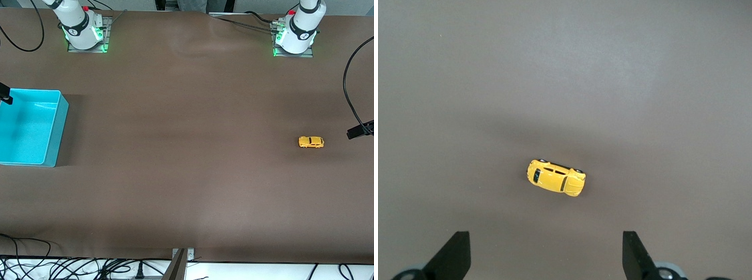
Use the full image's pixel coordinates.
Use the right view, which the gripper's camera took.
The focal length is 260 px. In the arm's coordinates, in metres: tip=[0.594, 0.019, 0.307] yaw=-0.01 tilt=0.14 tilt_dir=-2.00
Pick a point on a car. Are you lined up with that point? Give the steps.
Car: at (556, 178)
Where the gripper would land: (567, 135)
Offset right in the picture ≈ -0.018 m
Offset up in the picture ≈ -0.068 m
Picture right, in the arm's axes = (cos(yaw), sin(yaw)) = (cos(-0.01), sin(-0.01)) = (1.000, -0.010)
Picture up, in the arm's axes = (-sin(yaw), cos(yaw)) = (0.010, 1.000)
Move = offset right × picture right + offset up × picture up = -0.018 × (1.000, -0.010) + (-0.068) × (0.010, 1.000) = (-0.019, -0.068) m
New position = tip + move = (0.594, 0.019) + (-0.019, -0.068) = (0.575, -0.049) m
Distance to move = √((-0.019)² + (-0.068)²) = 0.071 m
Lined up (within 0.02 m)? 0.071 ≥ 0.02, so no
